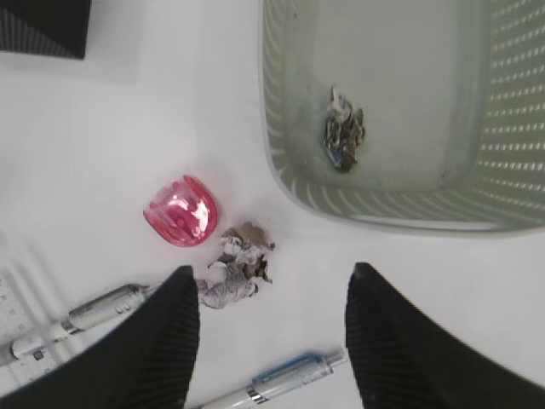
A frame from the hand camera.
Turning the camera which way, left or right, would fail to move the basket at (x=511, y=102) toward the centre of the frame?
Answer: Left
If someone looks at this photo as it is, which side, right or left, should they search for the basket at (x=511, y=102)?
Answer: Right
